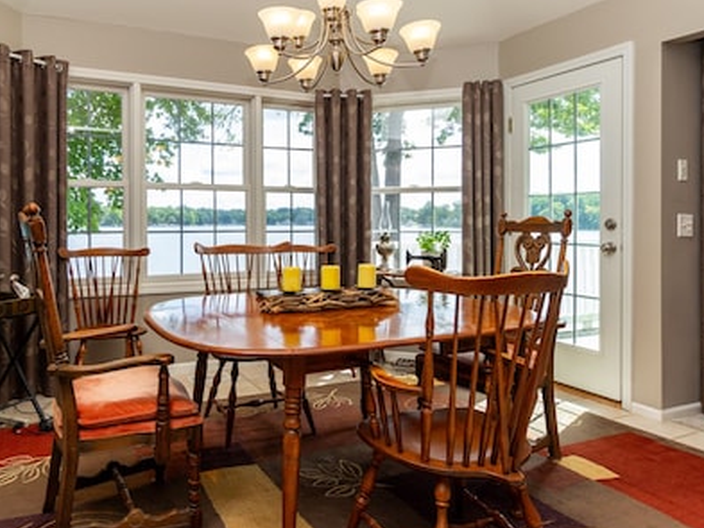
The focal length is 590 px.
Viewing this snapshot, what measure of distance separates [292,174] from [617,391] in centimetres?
261

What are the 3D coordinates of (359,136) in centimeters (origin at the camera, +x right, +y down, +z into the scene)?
(4, -97, 446)

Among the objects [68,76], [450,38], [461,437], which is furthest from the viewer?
[450,38]

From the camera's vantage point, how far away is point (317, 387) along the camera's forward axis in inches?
153

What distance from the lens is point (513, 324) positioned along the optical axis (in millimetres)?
2066

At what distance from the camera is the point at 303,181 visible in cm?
463

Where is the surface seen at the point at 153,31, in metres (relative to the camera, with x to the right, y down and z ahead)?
(-1.38, -1.61, 3.84)

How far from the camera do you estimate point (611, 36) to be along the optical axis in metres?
3.65

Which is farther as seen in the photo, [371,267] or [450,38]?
[450,38]

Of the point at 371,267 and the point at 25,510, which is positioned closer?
the point at 25,510

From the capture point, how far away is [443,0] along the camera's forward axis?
406 centimetres

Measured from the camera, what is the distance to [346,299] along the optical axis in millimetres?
2422

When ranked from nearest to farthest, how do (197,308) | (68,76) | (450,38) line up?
1. (197,308)
2. (68,76)
3. (450,38)

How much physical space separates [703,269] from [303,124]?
9.15ft

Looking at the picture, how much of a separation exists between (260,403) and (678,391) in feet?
7.67

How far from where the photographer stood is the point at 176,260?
4130 millimetres

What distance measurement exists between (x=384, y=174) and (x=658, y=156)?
1.92 metres

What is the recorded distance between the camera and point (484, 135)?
4.33 metres

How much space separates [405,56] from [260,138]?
1.37 metres

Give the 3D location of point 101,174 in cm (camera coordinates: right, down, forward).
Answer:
(-170, -61, 376)

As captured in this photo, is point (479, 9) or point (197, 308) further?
point (479, 9)

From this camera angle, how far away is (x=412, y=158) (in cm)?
473

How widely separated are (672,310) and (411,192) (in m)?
1.93
